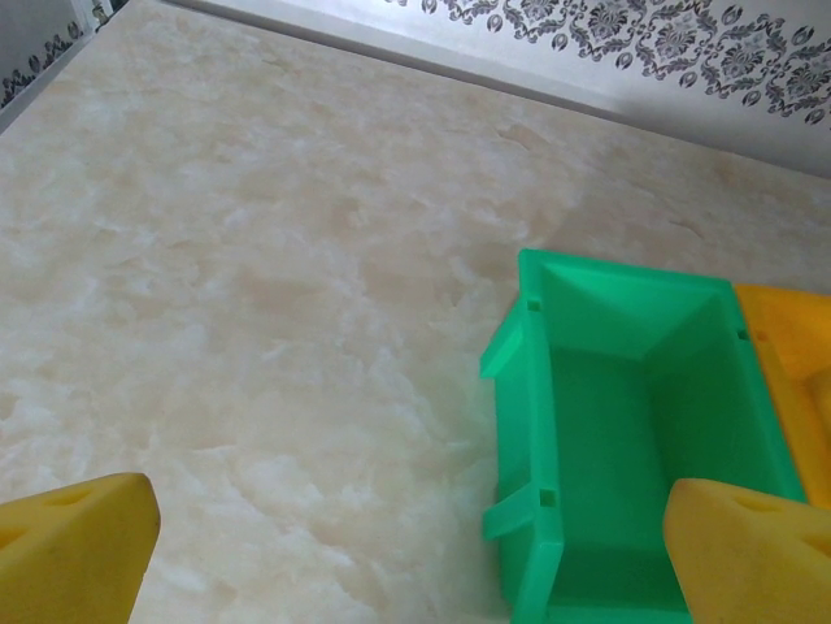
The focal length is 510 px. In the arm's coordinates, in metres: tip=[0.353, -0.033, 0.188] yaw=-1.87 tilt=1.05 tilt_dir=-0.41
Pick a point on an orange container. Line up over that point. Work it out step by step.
Orange container: at (788, 321)
Where the gripper would land: (335, 593)
Offset right in the picture ≈ 0.240 m
Offset up in the picture ≈ 0.136 m
Picture right, in the arm's axes = (cos(yaw), sin(yaw)) = (cos(-1.87), sin(-1.87)) = (-0.295, -0.956)
Picture up, in the arm's axes = (-sin(yaw), cos(yaw)) = (0.956, -0.295)
Move = offset right · picture right + offset up · picture up = 0.240 · (-0.295, -0.956) + 0.136 · (0.956, -0.295) = (0.059, -0.270) m
Goal = tip + move = (0.353, -0.033) + (0.059, -0.270) = (0.412, -0.303) m
Length of the move = √(0.059² + (-0.270)²) = 0.276 m
Lined up to begin with (within 0.02 m)? 0.276 ≥ 0.02, so no
